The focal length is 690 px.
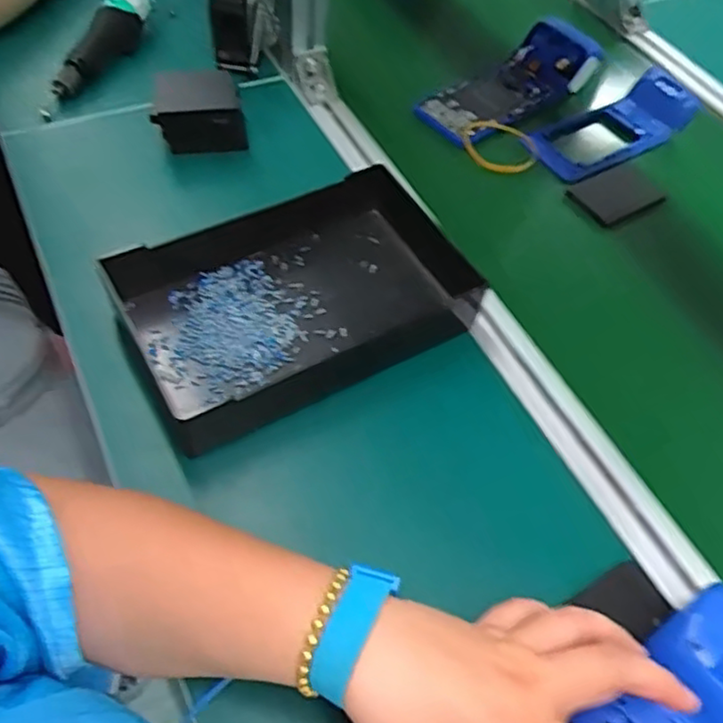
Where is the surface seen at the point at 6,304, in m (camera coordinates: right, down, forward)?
(-0.716, -0.116, 1.388)

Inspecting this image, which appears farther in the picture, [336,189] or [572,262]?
[572,262]

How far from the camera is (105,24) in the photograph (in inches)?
29.05

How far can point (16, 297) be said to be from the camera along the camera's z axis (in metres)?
1.381

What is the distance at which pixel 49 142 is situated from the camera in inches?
25.91

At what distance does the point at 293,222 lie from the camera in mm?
582

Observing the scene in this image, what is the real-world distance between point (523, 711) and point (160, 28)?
741mm

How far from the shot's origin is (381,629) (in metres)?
0.333

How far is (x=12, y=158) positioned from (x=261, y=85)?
0.845ft

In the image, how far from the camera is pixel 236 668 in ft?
1.168

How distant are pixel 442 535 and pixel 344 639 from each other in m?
0.175

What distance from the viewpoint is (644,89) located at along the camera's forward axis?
75.7cm

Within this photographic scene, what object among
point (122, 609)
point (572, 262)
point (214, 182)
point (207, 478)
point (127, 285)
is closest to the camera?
point (122, 609)

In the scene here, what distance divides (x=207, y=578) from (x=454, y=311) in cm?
28.2

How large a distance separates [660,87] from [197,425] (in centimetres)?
62.6

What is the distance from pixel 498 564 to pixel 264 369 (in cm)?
22.0

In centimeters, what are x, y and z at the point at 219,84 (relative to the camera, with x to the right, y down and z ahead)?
(-13.7, -26.7, 66.1)

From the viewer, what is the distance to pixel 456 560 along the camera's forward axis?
1.585ft

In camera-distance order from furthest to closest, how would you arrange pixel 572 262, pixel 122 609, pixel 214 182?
pixel 572 262
pixel 214 182
pixel 122 609

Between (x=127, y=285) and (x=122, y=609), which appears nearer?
(x=122, y=609)

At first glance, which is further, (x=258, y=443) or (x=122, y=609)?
(x=258, y=443)

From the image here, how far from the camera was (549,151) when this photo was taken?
0.733 m

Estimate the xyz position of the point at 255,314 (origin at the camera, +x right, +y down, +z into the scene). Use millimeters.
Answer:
(-84, -37, 545)
